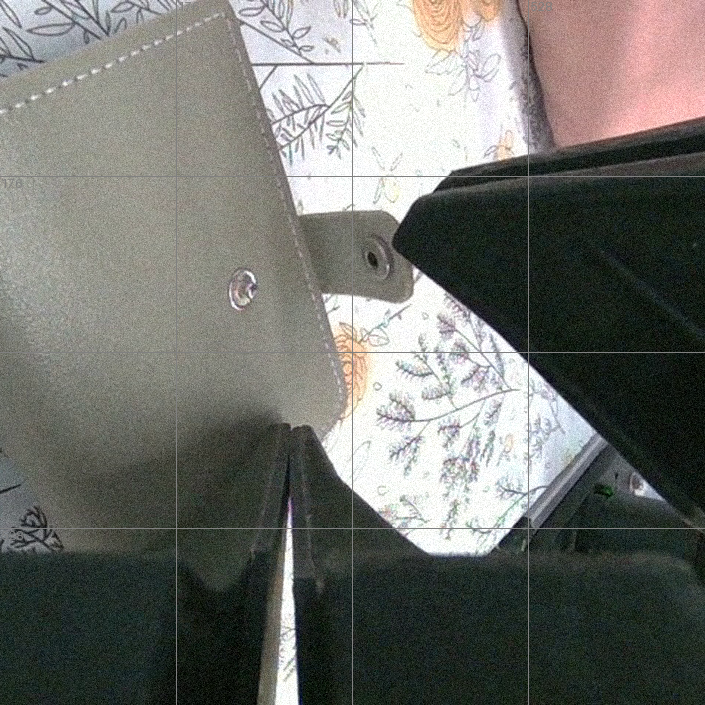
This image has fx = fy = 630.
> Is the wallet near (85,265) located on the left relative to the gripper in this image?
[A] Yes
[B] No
[A]
